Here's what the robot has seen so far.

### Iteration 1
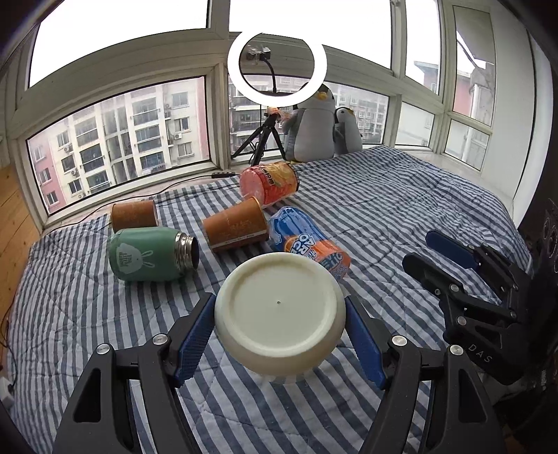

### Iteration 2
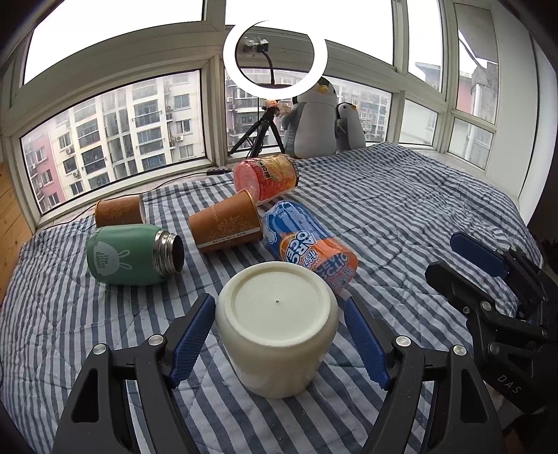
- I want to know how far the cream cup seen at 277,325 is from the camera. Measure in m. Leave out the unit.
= 0.10
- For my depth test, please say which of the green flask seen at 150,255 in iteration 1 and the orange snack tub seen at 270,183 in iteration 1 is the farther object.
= orange snack tub
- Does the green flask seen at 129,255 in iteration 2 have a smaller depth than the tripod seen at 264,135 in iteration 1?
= Yes.
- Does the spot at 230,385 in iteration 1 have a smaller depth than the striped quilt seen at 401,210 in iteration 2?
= Yes.
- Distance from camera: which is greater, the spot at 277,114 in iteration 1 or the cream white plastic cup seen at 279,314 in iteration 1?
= spot at 277,114 in iteration 1
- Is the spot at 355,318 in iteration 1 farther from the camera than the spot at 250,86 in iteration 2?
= No.
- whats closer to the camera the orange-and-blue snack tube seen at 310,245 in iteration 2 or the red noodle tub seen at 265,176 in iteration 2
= orange-and-blue snack tube
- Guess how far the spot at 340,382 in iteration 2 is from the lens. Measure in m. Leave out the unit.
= 0.15
